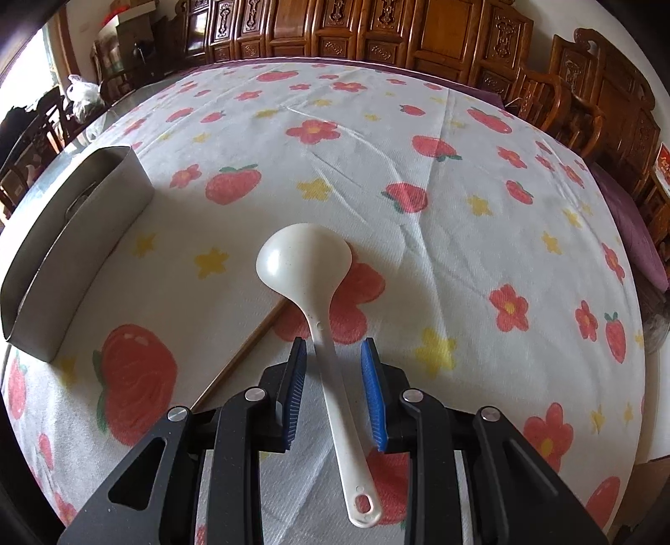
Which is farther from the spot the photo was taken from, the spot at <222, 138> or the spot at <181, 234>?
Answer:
The spot at <222, 138> is farther.
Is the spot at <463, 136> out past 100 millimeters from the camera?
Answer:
yes
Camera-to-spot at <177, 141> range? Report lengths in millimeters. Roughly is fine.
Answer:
244 millimeters from the camera.
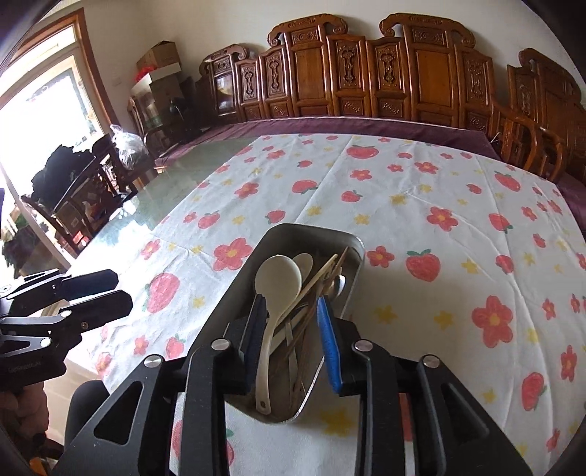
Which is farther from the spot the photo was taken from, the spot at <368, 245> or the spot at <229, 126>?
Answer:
The spot at <229, 126> is farther.
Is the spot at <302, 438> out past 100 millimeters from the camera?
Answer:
yes
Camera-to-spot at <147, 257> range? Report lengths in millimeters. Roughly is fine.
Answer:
395 millimeters from the camera.
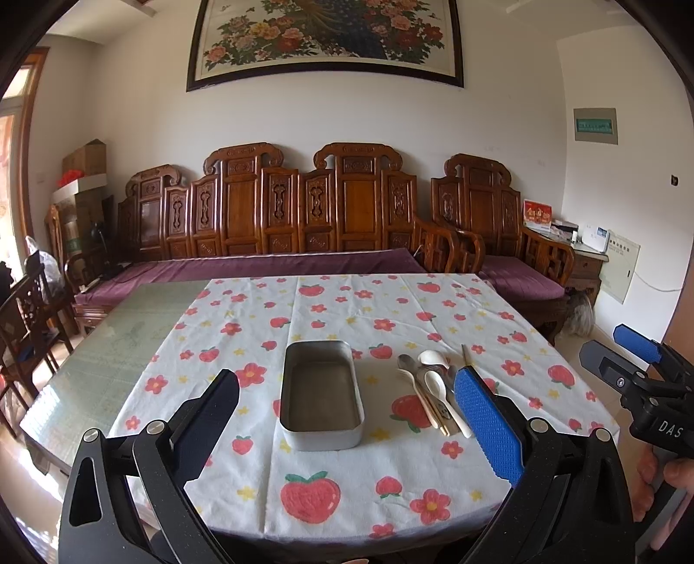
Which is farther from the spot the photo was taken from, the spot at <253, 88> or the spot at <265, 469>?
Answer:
The spot at <253, 88> is farther.
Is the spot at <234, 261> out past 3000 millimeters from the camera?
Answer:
no
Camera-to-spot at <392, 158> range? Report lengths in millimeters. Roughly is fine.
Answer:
1416 millimeters from the camera.
